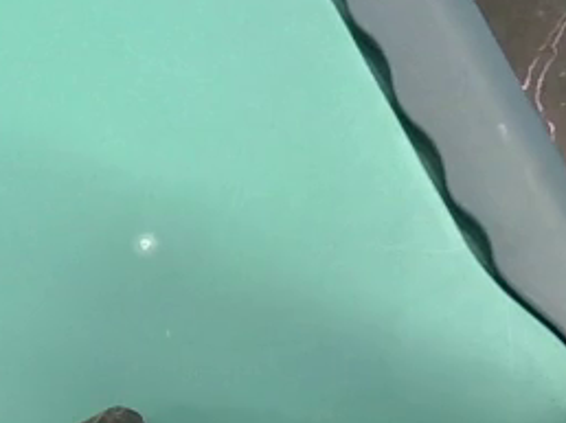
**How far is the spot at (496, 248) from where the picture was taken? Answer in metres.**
0.15 m.

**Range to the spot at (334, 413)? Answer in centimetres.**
15 cm.

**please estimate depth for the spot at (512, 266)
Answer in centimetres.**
15 cm.

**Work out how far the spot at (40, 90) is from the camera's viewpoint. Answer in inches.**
7 in.

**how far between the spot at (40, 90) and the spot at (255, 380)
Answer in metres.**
0.07 m.

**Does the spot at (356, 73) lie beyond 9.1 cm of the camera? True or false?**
True.

